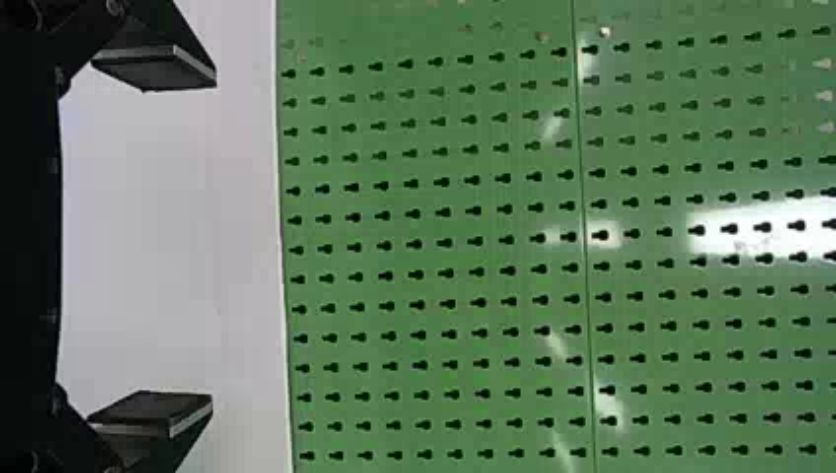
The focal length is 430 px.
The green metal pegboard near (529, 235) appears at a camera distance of 69cm.
